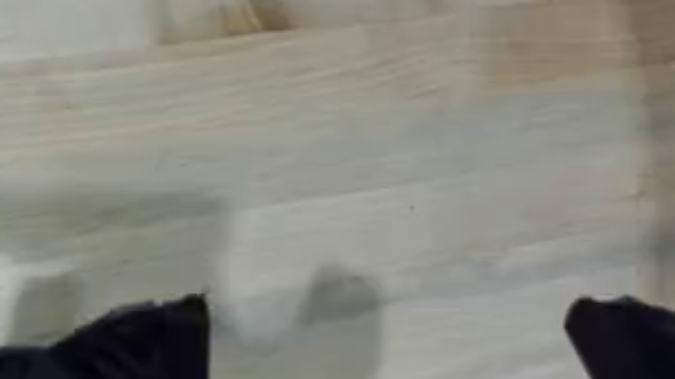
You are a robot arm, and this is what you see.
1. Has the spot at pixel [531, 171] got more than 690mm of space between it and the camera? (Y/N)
N
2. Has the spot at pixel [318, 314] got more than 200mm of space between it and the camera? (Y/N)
Y
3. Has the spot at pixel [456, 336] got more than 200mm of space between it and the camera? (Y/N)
Y
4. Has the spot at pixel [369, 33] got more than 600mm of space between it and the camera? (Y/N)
N
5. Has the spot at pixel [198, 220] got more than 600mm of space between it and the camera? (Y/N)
N
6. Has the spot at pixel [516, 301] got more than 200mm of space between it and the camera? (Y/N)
Y
